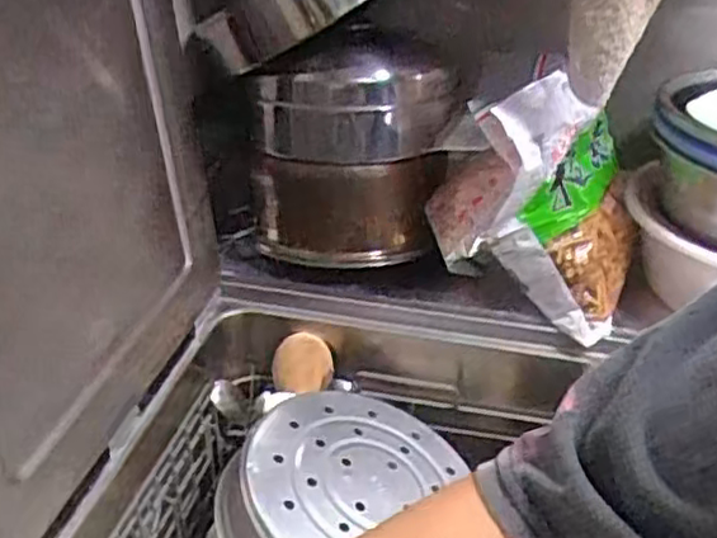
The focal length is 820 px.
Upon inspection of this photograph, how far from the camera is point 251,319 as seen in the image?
0.88 meters

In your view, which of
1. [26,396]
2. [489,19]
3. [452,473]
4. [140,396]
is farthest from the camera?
[489,19]

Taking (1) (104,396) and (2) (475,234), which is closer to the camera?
(1) (104,396)

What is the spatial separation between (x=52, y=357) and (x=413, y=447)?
0.36m

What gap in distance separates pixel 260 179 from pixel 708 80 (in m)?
0.49

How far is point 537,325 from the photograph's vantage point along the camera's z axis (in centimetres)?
82.5

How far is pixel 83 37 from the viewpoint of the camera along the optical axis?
722 millimetres

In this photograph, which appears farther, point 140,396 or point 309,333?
point 309,333

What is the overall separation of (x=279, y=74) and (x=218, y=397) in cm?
34.1

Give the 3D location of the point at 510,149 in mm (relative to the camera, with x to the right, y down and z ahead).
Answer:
(140, -110, 756)

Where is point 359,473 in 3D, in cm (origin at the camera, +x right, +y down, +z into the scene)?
(0.1, 18.7, 75.0)

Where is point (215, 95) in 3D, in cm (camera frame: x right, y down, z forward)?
(-14.7, -17.7, 84.6)

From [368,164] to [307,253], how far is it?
11.4cm

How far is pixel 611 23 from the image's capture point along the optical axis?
0.65 meters

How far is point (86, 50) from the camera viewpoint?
745mm

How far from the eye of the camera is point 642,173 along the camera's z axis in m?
0.89

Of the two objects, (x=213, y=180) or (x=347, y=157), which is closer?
(x=347, y=157)

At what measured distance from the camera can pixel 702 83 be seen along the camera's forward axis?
2.810ft

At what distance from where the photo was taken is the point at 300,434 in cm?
76.3

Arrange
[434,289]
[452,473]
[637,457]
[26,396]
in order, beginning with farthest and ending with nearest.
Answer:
[434,289]
[452,473]
[26,396]
[637,457]

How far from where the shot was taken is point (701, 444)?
26.5cm

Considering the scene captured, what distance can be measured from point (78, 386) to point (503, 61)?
2.000ft

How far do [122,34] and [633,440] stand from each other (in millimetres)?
596
